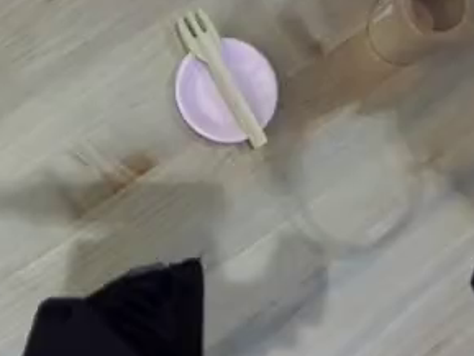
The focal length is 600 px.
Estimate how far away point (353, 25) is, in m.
0.483
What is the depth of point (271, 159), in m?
0.469
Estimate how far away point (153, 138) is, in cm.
45.4
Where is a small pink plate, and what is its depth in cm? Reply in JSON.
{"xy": [202, 107], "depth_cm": 45.5}
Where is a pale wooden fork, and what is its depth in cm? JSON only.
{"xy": [199, 35], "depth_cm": 45.4}
